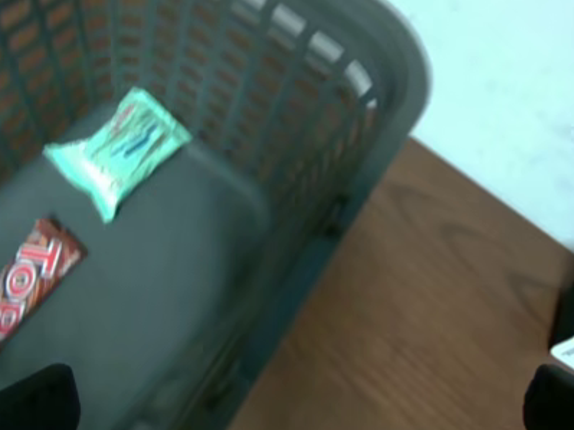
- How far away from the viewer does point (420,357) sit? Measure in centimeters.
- Roughly 52.4 centimeters.
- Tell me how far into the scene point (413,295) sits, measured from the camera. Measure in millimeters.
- It's 554 millimeters away.
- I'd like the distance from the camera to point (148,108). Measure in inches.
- Estimated at 19.0 inches.
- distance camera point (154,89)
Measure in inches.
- Estimated at 18.3 inches.
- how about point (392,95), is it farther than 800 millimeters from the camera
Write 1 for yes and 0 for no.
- 0
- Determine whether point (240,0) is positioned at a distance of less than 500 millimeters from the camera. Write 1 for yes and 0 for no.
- 1
